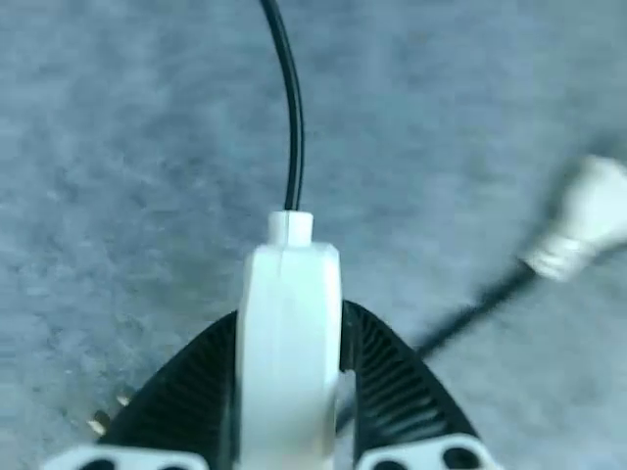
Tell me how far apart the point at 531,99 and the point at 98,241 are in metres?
0.140

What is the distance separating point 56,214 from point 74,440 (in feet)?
0.251

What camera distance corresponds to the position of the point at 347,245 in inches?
5.57

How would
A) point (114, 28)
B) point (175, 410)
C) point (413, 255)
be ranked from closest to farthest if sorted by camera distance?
1. point (175, 410)
2. point (114, 28)
3. point (413, 255)

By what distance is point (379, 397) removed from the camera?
0.090 meters

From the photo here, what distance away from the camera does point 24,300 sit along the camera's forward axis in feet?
0.442

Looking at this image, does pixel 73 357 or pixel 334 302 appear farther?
pixel 73 357

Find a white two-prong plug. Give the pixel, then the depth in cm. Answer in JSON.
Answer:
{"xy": [291, 284], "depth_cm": 10.4}

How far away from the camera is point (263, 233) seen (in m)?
0.138

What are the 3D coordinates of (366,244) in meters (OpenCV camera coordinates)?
(0.014, 0.003, 0.142)

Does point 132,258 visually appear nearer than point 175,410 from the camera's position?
No

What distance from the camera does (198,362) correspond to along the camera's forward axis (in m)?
0.099

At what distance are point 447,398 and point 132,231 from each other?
100mm

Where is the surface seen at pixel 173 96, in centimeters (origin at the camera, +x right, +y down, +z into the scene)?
(-4.3, -4.0, 12.7)

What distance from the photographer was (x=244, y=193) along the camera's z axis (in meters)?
0.135

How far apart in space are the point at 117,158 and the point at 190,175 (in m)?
0.021

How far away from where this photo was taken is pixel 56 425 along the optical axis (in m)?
0.145

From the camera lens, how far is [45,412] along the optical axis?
144 millimetres
